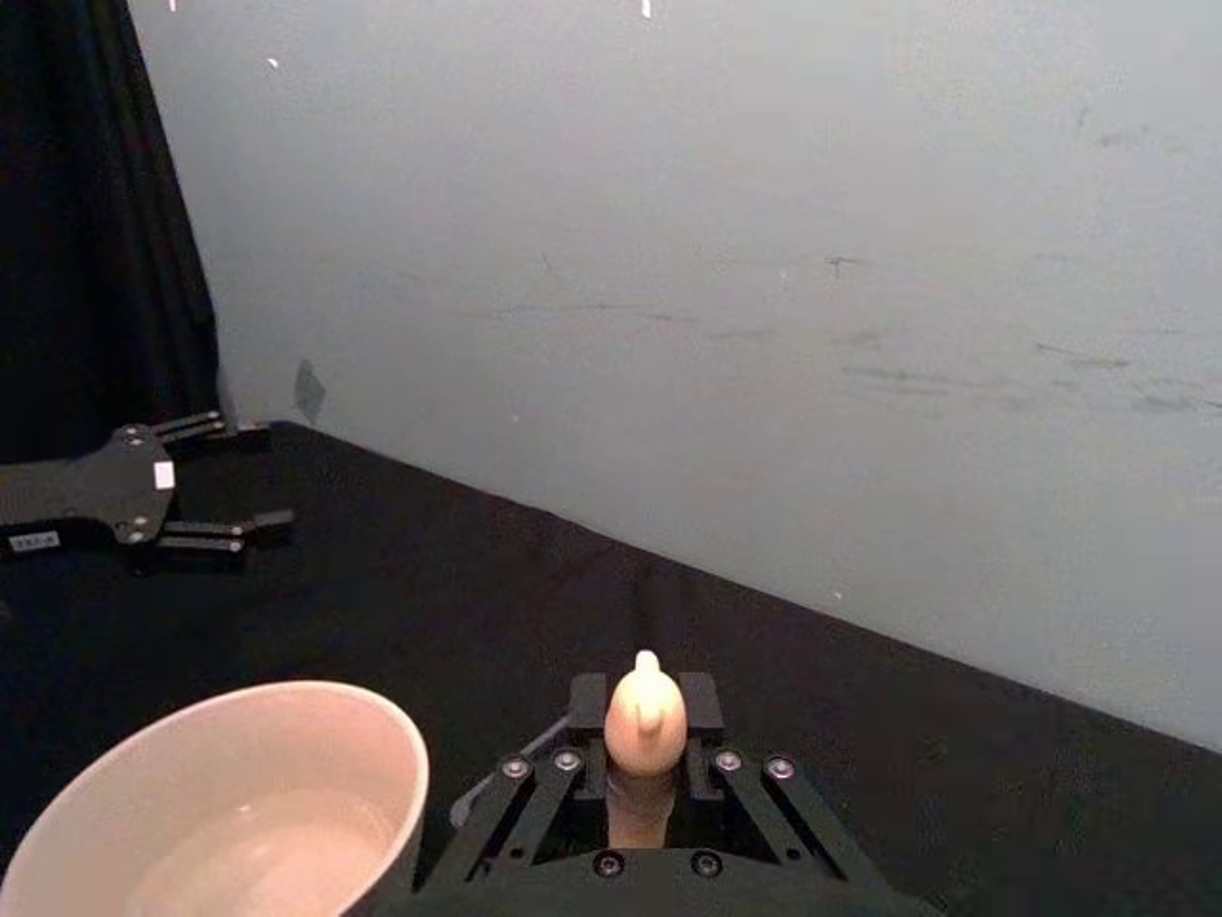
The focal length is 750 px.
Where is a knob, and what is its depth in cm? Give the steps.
Location: (642, 713)
Edges: (608, 749), (684, 749)
Size in pixels = 684 - 608 = 76 px
True size ≈ 1.4 cm
Depth = focal length · true size / size in pixels = 750 · 1.4 / 76 = 13.8 cm
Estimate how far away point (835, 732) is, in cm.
38.3
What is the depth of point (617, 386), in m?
0.545
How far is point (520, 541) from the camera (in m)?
0.577
